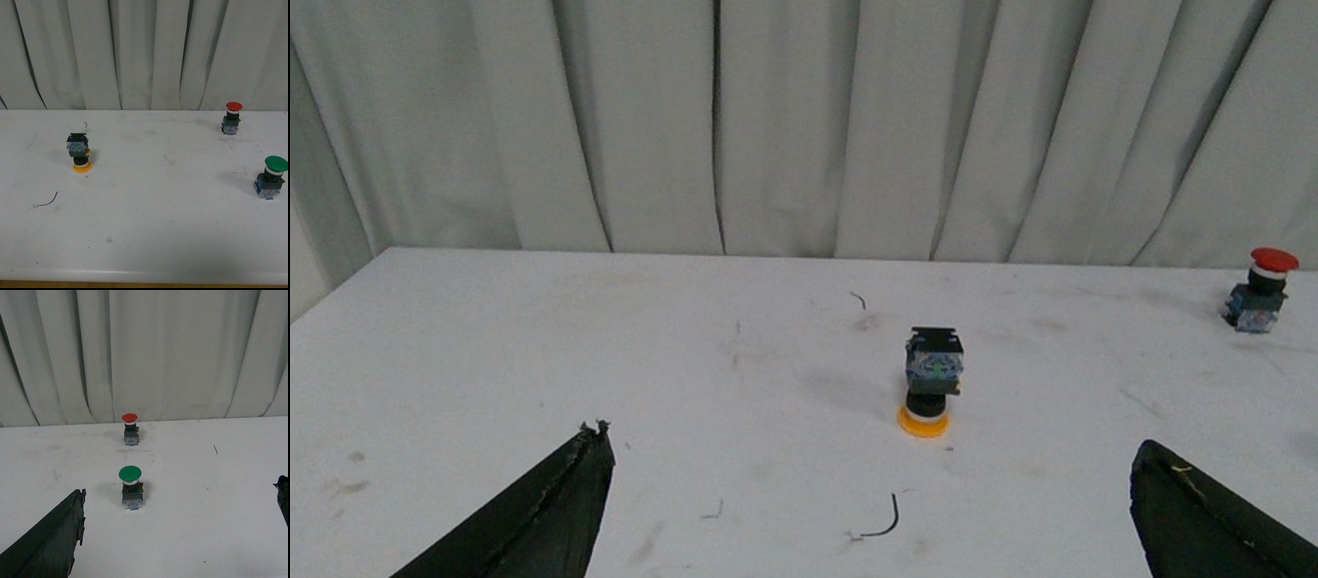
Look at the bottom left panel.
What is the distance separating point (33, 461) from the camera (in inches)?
22.46

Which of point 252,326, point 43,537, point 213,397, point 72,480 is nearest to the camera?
point 43,537

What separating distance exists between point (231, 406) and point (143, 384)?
0.867ft

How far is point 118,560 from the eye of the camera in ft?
1.138

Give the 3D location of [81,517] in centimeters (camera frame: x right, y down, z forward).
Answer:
(-2.5, 3.4, 9.7)

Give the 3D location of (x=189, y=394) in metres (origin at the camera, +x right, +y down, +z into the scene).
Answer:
(0.125, -0.110, 0.656)

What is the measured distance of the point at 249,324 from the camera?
1.822 ft

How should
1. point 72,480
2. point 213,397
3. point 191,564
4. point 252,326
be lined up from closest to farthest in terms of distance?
1. point 191,564
2. point 72,480
3. point 252,326
4. point 213,397

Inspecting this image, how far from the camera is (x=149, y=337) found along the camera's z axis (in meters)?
0.564

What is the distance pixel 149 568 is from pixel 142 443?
0.324 m

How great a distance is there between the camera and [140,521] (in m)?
0.403

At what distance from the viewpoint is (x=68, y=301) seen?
521 millimetres

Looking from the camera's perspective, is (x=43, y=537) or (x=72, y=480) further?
(x=72, y=480)

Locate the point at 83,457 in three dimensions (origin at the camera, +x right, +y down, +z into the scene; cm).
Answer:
(-14.5, 5.5, 57.5)

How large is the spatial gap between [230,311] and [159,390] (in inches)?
9.87

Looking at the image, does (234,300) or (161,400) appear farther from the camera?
(161,400)

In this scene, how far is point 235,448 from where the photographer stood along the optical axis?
576 millimetres

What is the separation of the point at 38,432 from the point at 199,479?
0.473 meters

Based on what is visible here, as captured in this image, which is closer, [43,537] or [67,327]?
[43,537]

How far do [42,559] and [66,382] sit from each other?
1.979 feet

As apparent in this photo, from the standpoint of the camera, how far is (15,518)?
16.76 inches

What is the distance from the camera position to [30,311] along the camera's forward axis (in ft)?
1.765

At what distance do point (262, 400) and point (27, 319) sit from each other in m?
0.635
